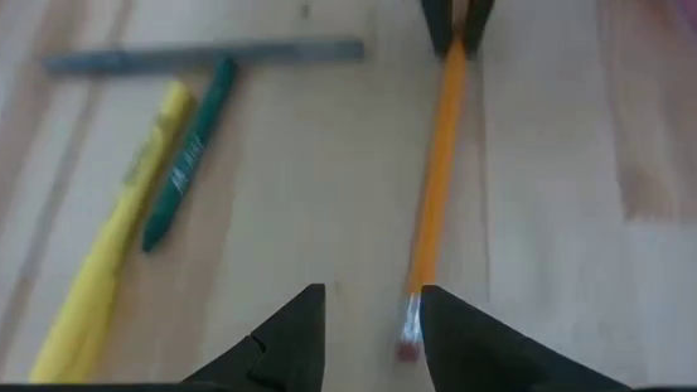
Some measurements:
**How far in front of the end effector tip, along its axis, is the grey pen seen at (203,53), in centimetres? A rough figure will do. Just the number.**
10

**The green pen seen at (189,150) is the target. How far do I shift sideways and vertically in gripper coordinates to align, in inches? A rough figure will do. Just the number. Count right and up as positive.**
(-3, 1)

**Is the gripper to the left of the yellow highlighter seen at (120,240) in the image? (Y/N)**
N.

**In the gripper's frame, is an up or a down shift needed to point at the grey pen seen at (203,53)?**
up

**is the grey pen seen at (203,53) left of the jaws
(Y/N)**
Y.

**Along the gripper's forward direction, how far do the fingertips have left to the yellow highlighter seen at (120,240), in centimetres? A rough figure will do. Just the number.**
4

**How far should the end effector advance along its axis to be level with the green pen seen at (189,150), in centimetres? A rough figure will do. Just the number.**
7

